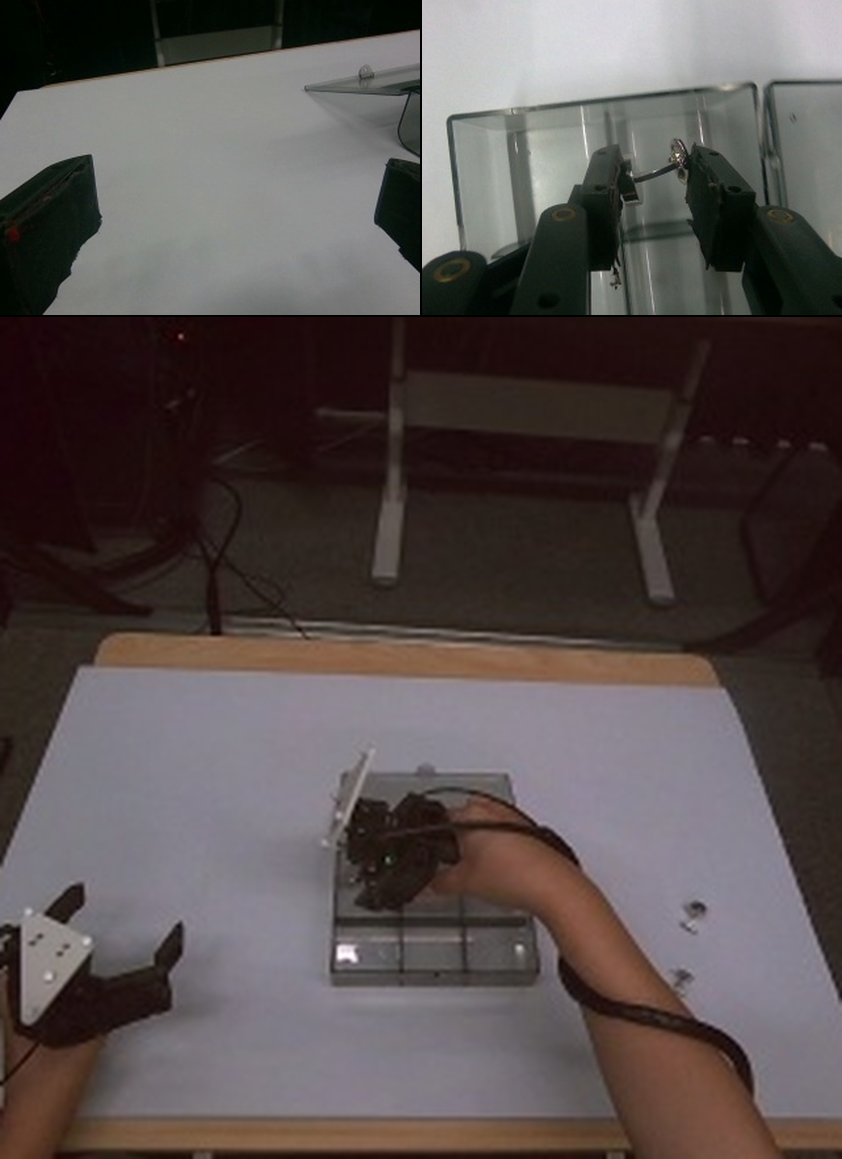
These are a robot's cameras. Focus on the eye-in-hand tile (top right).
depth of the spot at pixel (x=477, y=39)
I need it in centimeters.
15.4 centimeters
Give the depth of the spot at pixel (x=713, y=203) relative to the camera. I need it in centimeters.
7.5 centimeters
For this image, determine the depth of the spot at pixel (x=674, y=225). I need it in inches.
6.1 inches
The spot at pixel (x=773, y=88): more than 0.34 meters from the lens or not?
No
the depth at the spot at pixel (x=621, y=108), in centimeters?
12.7 centimeters
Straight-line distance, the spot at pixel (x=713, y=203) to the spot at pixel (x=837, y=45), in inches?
5.9 inches
